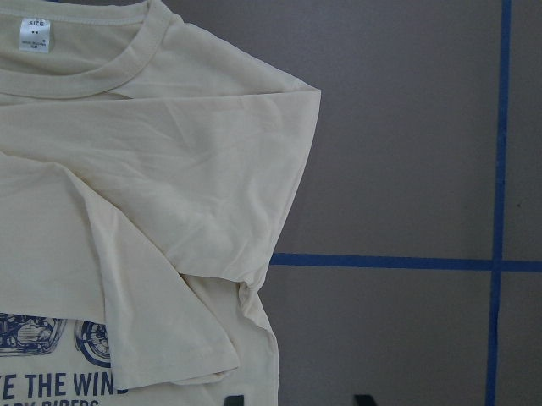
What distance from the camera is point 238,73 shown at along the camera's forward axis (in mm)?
328

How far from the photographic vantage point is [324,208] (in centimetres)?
33.8

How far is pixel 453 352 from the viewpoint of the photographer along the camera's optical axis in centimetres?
35.5

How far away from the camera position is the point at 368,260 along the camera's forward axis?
0.34 metres

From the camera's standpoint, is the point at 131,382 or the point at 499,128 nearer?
the point at 131,382

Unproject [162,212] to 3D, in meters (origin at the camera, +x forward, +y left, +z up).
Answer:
(0.314, 0.087, -0.006)

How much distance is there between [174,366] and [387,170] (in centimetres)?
24.1

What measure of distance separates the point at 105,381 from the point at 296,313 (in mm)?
158

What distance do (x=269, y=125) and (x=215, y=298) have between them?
0.15m

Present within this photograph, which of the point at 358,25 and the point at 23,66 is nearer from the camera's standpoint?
the point at 23,66

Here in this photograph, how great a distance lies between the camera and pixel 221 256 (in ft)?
1.05

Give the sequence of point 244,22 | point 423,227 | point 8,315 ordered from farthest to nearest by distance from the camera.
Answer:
1. point 423,227
2. point 244,22
3. point 8,315

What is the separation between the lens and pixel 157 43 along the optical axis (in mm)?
317

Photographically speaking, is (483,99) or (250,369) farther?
(483,99)

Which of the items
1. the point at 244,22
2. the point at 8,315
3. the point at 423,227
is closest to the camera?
the point at 8,315

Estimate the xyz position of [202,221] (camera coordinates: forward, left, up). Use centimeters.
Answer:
(31.9, 5.6, -1.3)

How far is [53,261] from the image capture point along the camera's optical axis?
298 mm

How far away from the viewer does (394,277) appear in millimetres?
347

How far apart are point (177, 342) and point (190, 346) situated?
1.0 cm

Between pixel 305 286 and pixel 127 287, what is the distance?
0.14 metres

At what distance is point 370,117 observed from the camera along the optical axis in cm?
34.7

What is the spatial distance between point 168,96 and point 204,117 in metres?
0.03

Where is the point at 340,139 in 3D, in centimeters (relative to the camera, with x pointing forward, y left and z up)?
(34.2, -6.0, 5.8)
